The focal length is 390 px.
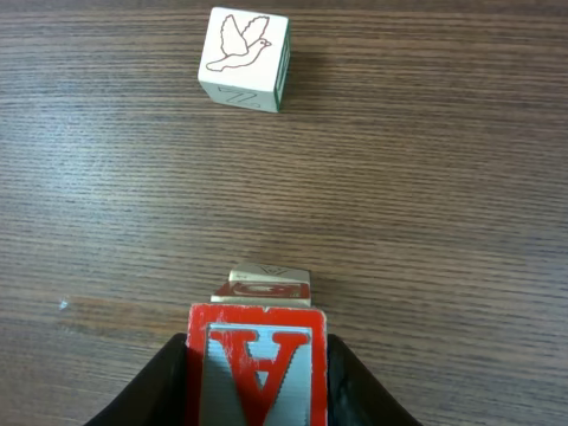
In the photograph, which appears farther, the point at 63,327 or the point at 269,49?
the point at 63,327

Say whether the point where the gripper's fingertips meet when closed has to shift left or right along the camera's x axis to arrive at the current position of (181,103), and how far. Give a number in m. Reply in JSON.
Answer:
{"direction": "left", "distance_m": 0.041}

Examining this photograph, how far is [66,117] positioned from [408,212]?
0.545 ft

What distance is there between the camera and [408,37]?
0.564 feet

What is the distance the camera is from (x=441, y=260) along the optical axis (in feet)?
0.557

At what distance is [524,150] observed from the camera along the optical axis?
16.9 cm

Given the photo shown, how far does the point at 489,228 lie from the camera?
0.169 m

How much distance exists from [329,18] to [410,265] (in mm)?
116

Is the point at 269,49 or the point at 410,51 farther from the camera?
the point at 410,51

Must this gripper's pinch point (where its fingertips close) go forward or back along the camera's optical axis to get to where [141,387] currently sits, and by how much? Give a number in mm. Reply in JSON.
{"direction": "back", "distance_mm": 30}

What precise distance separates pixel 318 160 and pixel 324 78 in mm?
37

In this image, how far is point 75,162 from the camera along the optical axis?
0.178 m

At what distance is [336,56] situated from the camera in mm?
173

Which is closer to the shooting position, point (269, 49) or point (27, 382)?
point (269, 49)

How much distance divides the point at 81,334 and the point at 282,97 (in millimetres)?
146

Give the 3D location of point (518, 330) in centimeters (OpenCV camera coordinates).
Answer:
(9.9, 5.0, 16.8)

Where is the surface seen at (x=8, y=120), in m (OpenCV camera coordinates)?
(-0.137, -0.046, 0.180)

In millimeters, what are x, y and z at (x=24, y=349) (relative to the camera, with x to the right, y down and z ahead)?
(-127, 67, 178)

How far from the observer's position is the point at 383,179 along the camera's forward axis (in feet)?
0.563

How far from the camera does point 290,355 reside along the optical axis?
81mm

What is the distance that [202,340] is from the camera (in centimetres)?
8.2

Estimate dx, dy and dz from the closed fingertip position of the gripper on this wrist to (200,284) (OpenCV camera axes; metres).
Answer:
(-0.031, -0.002, 0.080)

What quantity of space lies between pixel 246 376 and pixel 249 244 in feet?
0.313

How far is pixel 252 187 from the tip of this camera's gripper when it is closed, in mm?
92

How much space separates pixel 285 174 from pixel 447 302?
89 mm
